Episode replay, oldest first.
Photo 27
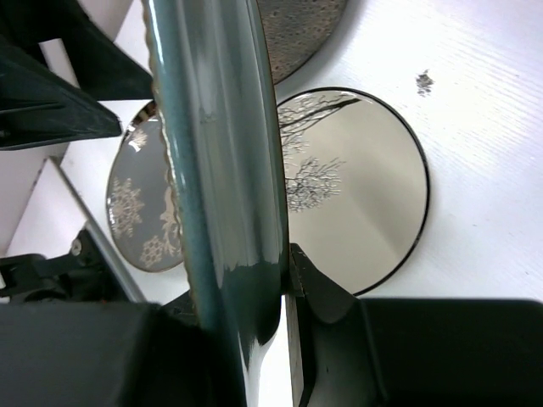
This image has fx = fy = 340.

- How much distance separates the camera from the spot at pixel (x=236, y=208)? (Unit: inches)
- 3.1 in.
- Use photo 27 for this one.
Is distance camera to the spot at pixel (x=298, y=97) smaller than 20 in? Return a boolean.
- True
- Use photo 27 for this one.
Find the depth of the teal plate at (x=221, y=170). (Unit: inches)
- 2.8 in.
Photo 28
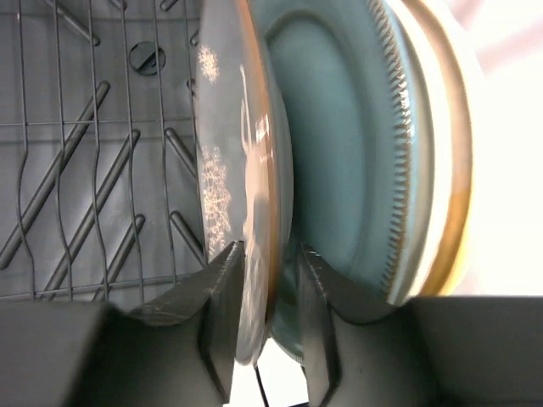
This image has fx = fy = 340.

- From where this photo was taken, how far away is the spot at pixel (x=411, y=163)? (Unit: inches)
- 3.9 in.
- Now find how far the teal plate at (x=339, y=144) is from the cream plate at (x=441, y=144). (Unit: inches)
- 1.7 in.
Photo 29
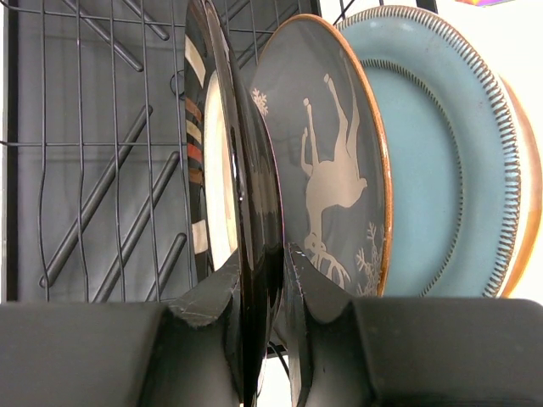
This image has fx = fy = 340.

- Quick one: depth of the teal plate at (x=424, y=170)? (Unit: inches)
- 6.9 in.
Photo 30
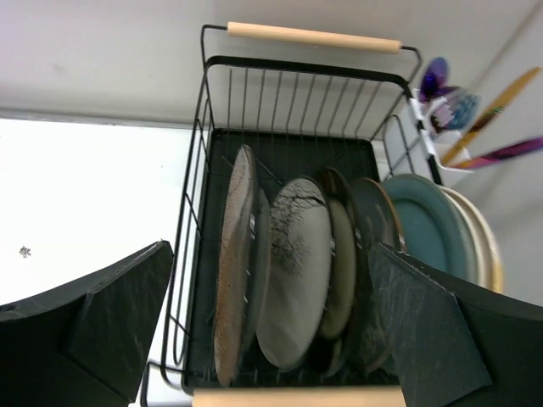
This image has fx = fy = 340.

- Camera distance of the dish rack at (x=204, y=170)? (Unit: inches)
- 21.8 in.
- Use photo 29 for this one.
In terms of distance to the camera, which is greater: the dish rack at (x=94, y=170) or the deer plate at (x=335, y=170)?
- The dish rack.
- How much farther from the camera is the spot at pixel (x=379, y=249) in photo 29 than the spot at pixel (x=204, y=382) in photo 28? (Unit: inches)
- 2.5 in.
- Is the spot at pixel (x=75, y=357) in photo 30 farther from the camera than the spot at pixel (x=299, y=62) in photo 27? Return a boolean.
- False
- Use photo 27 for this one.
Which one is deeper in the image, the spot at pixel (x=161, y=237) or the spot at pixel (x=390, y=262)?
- The spot at pixel (x=161, y=237).
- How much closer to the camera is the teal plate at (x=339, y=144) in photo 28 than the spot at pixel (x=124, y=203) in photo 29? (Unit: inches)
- 6.1 in.
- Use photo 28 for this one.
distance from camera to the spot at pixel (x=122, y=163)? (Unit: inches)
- 11.9 in.
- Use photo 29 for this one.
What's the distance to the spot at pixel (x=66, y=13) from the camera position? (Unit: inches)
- 11.9 in.
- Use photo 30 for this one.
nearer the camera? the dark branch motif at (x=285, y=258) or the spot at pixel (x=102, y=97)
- The dark branch motif at (x=285, y=258).
